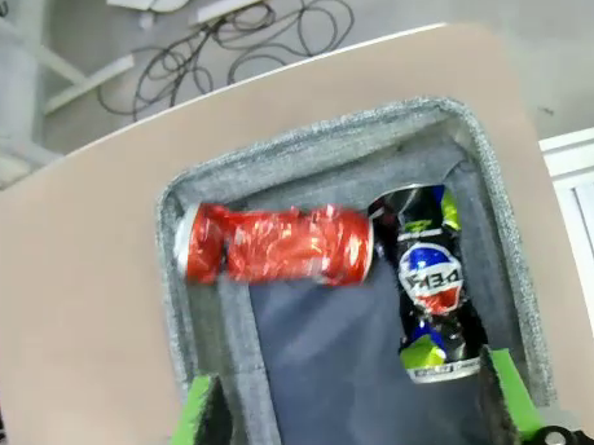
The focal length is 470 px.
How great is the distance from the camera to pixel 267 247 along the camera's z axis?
0.311 meters

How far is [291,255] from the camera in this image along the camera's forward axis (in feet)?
1.015

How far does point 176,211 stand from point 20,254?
10.42 inches

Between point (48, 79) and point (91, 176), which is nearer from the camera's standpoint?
point (91, 176)

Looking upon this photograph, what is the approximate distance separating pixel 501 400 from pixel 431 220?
0.192 meters

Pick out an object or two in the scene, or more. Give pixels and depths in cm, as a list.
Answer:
- basket (219, 188): 33.2 cm

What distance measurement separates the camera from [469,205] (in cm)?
32.5

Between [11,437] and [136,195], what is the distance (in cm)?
31.8

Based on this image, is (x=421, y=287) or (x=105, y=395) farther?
(x=105, y=395)

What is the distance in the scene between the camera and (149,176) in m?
0.426

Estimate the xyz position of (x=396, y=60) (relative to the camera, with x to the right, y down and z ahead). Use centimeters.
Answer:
(8.3, -13.9, 37.8)

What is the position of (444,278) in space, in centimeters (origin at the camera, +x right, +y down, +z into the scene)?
(9.3, 3.5, 28.6)

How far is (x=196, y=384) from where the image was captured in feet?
0.424

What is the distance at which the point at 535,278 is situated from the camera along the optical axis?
1.024 ft

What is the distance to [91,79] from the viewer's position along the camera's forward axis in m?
1.571

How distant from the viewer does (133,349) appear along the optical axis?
0.396 m

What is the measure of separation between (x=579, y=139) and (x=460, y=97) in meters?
0.198

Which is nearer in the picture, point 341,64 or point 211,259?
point 211,259
